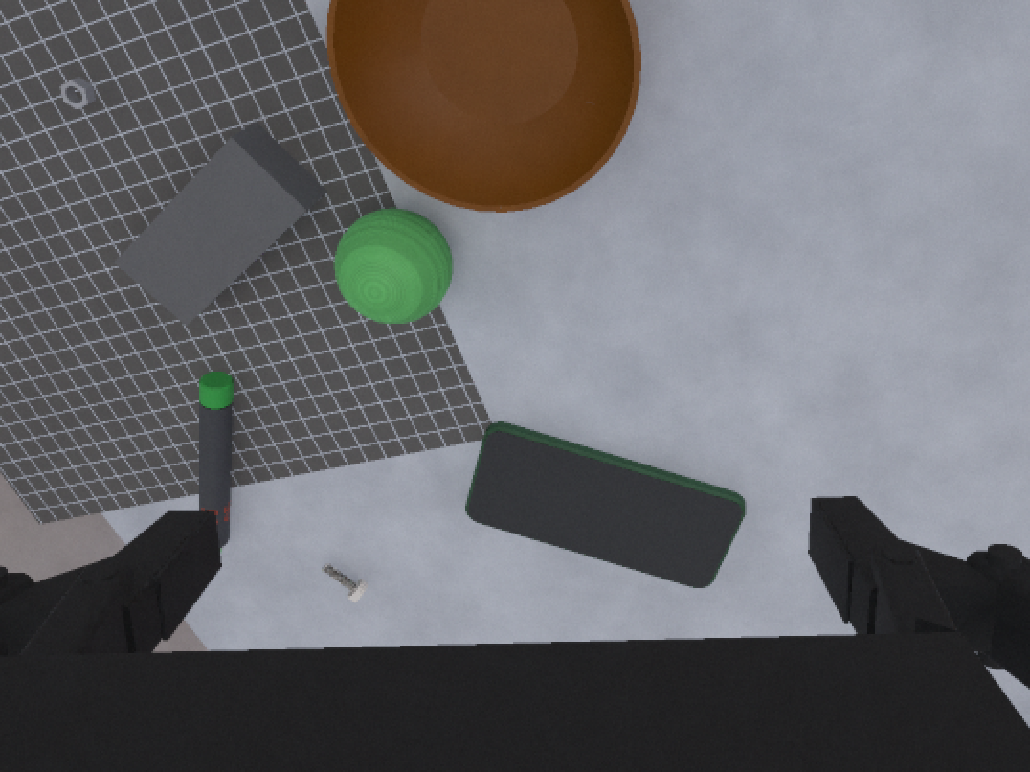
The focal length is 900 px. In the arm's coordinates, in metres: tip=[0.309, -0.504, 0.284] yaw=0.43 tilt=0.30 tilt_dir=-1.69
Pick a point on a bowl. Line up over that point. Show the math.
Bowl: at (483, 48)
Spot straight below the gripper: (652, 80)
Gap right in the image ≈ -0.077 m
Gap up in the image ≈ 0.014 m
Image right, in the arm's axes = (cos(yaw), sin(yaw)) = (cos(0.43), sin(0.43)) = (0.909, 0.417)
Image up, in the arm's axes = (-sin(yaw), cos(yaw)) = (-0.417, 0.909)
Move = gap right × image right + gap up × image up = -0.077 × (0.909, 0.417) + 0.014 × (-0.417, 0.909) = (-0.076, -0.019) m
Goal = tip + move = (0.309, -0.504) + (-0.076, -0.019) = (0.233, -0.523) m
Distance to move = √((-0.076)² + (-0.019)²) = 0.078 m
Lined up before the move (within 0.02 m)? 0.078 ≥ 0.02, so no
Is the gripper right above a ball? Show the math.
Ball: at (393, 267)
Spot straight below the gripper: (652, 80)
Gap right in the image ≈ -0.114 m
Gap up in the image ≈ -0.075 m
Image right, in the arm's axes = (cos(yaw), sin(yaw)) = (cos(0.43), sin(0.43)) = (0.909, 0.417)
Image up, in the arm's axes = (-sin(yaw), cos(yaw)) = (-0.417, 0.909)
Move = gap right × image right + gap up × image up = -0.114 × (0.909, 0.417) + (-0.075) × (-0.417, 0.909) = (-0.072, -0.116) m
Goal = tip + move = (0.309, -0.504) + (-0.072, -0.116) = (0.237, -0.620) m
Distance to move = √((-0.072)² + (-0.116)²) = 0.137 m
Lined up (within 0.02 m)? 0.137 ≥ 0.02, so no
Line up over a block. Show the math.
Block: at (221, 223)
Spot straight below the gripper: (652, 80)
Gap right in the image ≈ -0.210 m
Gap up in the image ≈ -0.070 m
Image right, in the arm's axes = (cos(yaw), sin(yaw)) = (cos(0.43), sin(0.43)) = (0.909, 0.417)
Image up, in the arm's axes = (-sin(yaw), cos(yaw)) = (-0.417, 0.909)
Move = gap right × image right + gap up × image up = -0.210 × (0.909, 0.417) + (-0.070) × (-0.417, 0.909) = (-0.162, -0.151) m
Goal = tip + move = (0.309, -0.504) + (-0.162, -0.151) = (0.147, -0.655) m
Distance to move = √((-0.162)² + (-0.151)²) = 0.221 m
Lined up before the move (within 0.02 m)? 0.221 ≥ 0.02, so no
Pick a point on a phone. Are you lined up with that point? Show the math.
Phone: at (604, 504)
Spot straight below the gripper: (652, 80)
Gap right in the image ≈ -0.021 m
Gap up in the image ≈ -0.245 m
Image right, in the arm's axes = (cos(yaw), sin(yaw)) = (cos(0.43), sin(0.43)) = (0.909, 0.417)
Image up, in the arm's axes = (-sin(yaw), cos(yaw)) = (-0.417, 0.909)
Move = gap right × image right + gap up × image up = -0.021 × (0.909, 0.417) + (-0.245) × (-0.417, 0.909) = (0.083, -0.231) m
Goal = tip + move = (0.309, -0.504) + (0.083, -0.231) = (0.392, -0.735) m
Distance to move = √(0.083² + (-0.231)²) = 0.245 m
Lined up (within 0.02 m)? 0.245 ≥ 0.02, so no
